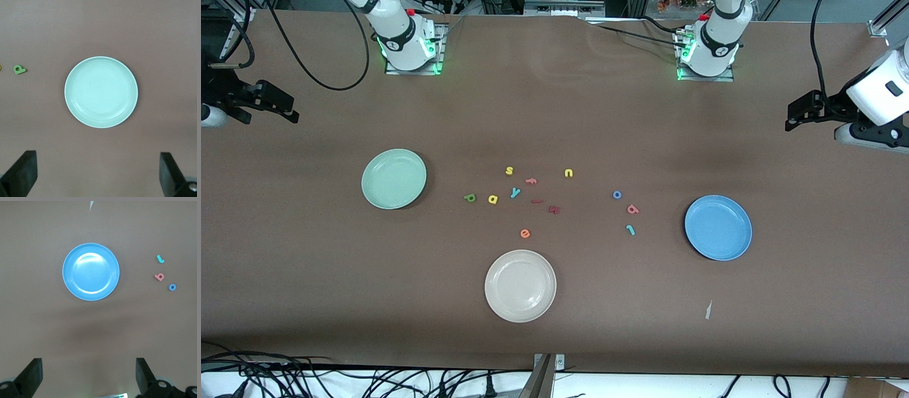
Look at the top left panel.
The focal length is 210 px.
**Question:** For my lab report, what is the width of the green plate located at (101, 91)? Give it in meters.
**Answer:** I'd estimate 0.201 m.

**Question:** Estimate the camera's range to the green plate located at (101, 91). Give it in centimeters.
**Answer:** Maybe 58.7 cm.

